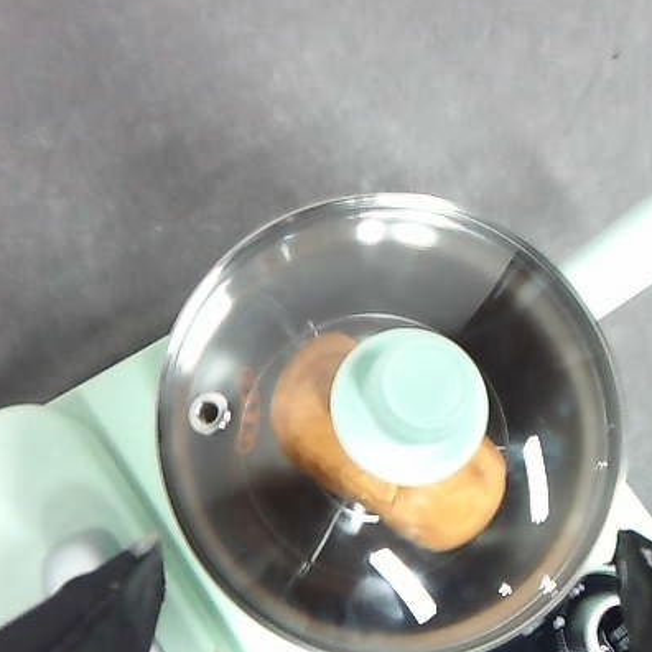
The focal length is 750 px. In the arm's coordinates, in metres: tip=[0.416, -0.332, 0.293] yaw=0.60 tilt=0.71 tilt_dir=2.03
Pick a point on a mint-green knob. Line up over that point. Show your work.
Mint-green knob: pixel (409, 400)
Where the gripper would land: (331, 617)
Error right in the picture: about 0.013 m
Error up in the picture: about 0.051 m
Picture right, in the arm's axes = (cos(yaw), sin(yaw)) = (cos(0.60), sin(0.60)) = (0.825, 0.565)
Picture up, in the arm's axes = (-sin(yaw), cos(yaw)) = (-0.565, 0.825)
Move = error right * picture right + error up * picture up = 0.013 * (0.825, 0.565) + 0.051 * (-0.565, 0.825) = (-0.018, 0.049) m
Target = tip + move = (0.416, -0.332) + (-0.018, 0.049) = (0.398, -0.283) m
Distance to move = sqrt((-0.018)^2 + 0.049^2) = 0.052 m
Lined up to begin with (within 0.02 m)? 0.052 >= 0.02, so no
